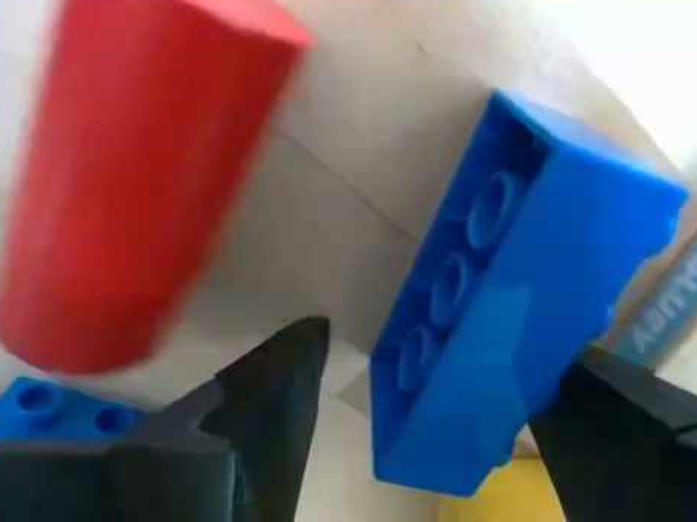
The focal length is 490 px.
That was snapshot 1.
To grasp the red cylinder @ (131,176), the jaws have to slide left.
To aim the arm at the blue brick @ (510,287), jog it 0 in right and 1 in up.
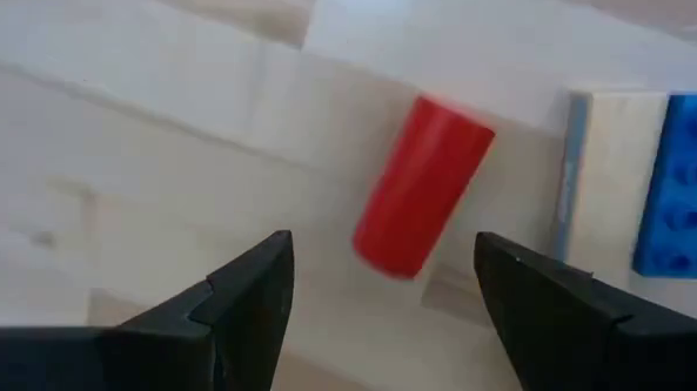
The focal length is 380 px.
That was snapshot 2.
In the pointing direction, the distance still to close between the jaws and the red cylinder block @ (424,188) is 1 in.
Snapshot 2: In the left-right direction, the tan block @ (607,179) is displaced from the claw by 3 in right.
